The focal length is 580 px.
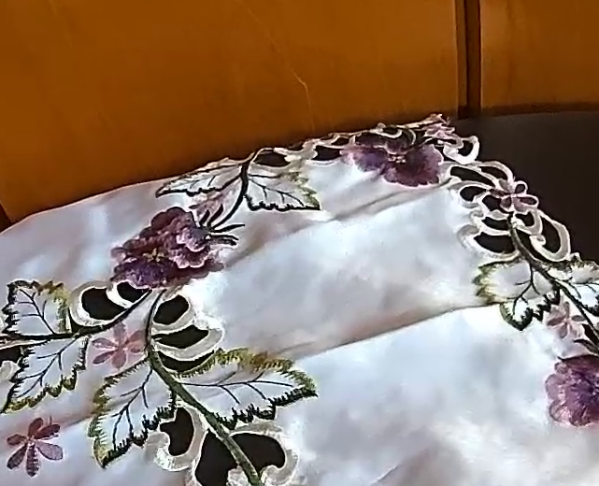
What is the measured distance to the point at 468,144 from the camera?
359 millimetres

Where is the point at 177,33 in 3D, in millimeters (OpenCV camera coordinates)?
(-72, -145, 365)

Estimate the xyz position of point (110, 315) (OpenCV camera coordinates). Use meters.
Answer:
(-0.092, 0.034, 0.271)

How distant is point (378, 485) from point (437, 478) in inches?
0.88

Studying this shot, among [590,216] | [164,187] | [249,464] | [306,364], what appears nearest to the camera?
[249,464]

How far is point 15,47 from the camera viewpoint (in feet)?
1.09

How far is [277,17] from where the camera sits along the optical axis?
0.38 metres

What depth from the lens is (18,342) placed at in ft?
0.86

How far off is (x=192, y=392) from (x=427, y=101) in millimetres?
319

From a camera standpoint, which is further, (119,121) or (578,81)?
(578,81)

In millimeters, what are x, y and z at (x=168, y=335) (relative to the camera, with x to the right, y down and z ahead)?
(-60, 42, 256)

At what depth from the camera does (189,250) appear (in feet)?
0.98

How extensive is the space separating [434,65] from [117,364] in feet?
1.09

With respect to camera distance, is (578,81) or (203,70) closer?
(203,70)

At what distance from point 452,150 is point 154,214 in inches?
7.32

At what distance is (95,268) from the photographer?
29.7 centimetres

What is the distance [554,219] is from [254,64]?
21.8 centimetres

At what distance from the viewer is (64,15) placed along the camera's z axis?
0.33m

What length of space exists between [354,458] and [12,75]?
0.32 m

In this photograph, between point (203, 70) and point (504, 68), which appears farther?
point (504, 68)

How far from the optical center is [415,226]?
300 millimetres

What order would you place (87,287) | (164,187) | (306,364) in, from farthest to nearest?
(164,187)
(87,287)
(306,364)

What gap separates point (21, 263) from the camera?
1.026 ft
